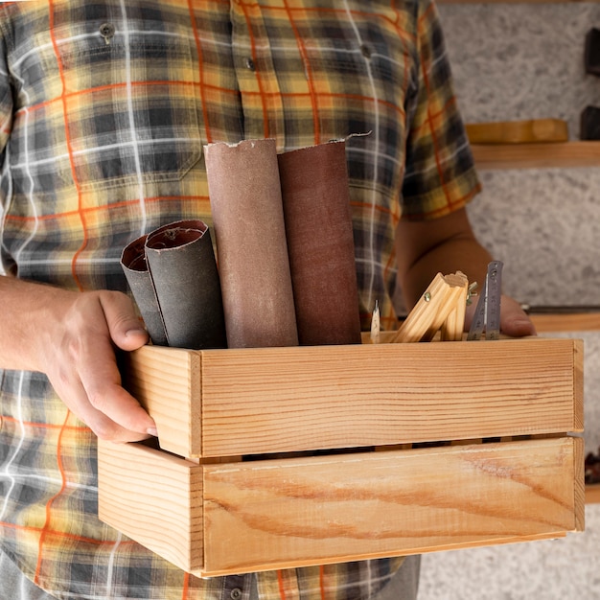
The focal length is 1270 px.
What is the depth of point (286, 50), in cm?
122.0
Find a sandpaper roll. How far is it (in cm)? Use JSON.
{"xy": [250, 244], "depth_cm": 92.9}
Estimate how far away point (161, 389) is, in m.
0.906
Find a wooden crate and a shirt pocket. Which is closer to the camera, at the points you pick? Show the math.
Wooden crate: pixel (348, 452), depth ≈ 94.1 cm
Shirt pocket: pixel (130, 106), depth ≈ 113.9 cm
Compare the depths: 94.1 < 113.9
Answer: wooden crate
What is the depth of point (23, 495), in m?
1.124
